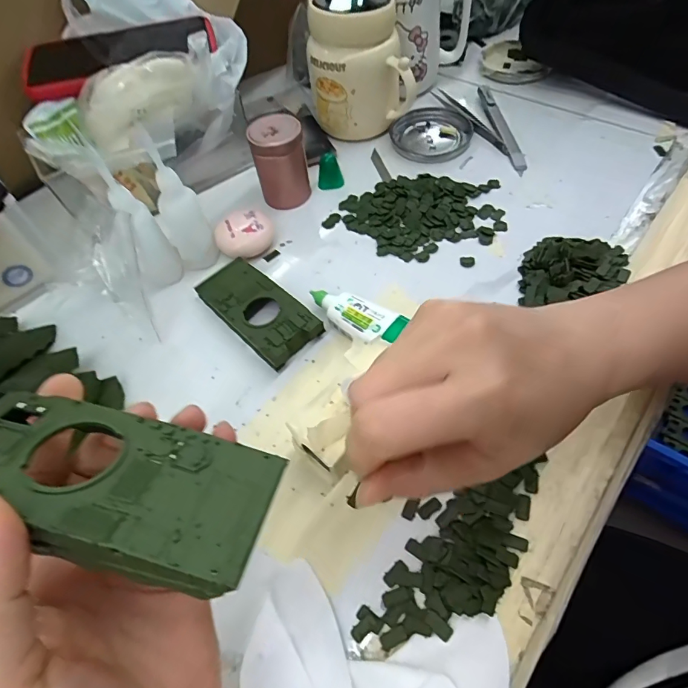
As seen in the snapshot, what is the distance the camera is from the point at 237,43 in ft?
1.28

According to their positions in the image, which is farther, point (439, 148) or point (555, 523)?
point (439, 148)

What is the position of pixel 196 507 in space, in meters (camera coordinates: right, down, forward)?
(-0.045, 0.049, 0.131)

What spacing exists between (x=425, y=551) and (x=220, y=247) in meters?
0.27

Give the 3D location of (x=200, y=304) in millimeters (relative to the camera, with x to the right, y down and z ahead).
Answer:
(-113, -31, 342)

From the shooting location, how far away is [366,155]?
0.43 metres

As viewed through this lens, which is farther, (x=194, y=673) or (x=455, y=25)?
(x=455, y=25)

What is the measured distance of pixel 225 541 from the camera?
125mm

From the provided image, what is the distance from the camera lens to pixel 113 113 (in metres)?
0.33

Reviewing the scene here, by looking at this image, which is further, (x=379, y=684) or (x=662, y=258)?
(x=662, y=258)

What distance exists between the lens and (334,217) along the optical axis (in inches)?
15.20

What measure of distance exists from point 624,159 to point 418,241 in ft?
0.70

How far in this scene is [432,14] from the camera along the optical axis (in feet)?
1.38

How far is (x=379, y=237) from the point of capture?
36.6 cm

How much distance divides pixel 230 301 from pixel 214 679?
22.7cm

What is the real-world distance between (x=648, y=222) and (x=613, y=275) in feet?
0.23

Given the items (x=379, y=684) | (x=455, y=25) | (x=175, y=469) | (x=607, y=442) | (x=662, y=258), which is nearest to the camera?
(x=175, y=469)

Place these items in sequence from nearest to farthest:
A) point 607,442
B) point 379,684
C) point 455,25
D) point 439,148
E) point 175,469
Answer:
point 175,469
point 379,684
point 607,442
point 439,148
point 455,25

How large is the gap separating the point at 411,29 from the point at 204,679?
50.8 cm

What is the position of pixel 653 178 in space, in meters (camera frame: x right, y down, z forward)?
(0.268, -0.144, 0.377)

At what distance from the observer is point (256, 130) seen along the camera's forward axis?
13.96 inches

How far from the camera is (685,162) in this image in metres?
0.38

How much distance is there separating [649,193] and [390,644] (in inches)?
15.54
